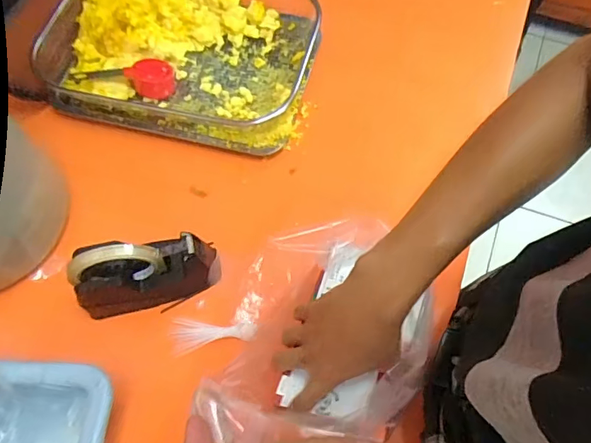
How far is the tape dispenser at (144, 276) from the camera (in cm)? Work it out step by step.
Edges: (72, 286), (219, 255)
Real size: about 17.6 cm
Size in pixels = sqrt((219 - 72)^2 + (286 - 255)^2) = 150 px
Focal length: about 450 px
Distance = focal length * real size / size in pixels = 450 * 17.6 / 150 = 52.8 cm
